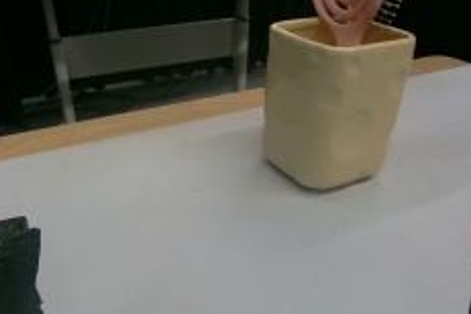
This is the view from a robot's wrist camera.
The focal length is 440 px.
**Question:** gripper aperture needed for the cup, in mm?
**Answer:** 96 mm.

